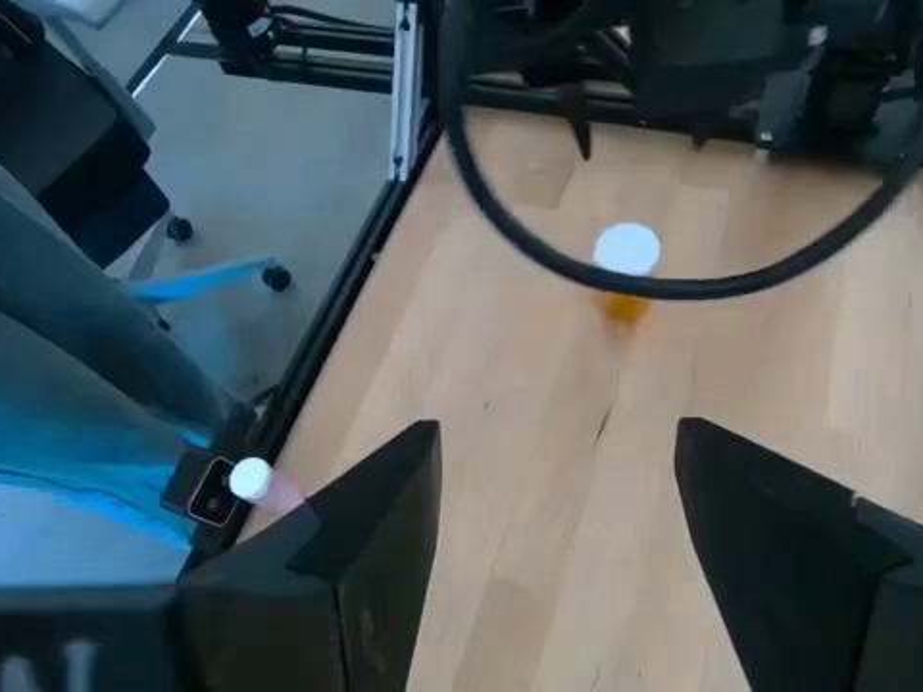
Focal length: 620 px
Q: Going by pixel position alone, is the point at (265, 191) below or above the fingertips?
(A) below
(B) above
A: B
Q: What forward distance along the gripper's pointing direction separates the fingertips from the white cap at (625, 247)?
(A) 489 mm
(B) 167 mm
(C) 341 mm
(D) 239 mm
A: C
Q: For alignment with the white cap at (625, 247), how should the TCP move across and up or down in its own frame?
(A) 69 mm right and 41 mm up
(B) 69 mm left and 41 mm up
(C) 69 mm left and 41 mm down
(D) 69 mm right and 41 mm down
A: D
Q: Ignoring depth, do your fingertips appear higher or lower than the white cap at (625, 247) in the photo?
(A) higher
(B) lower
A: B
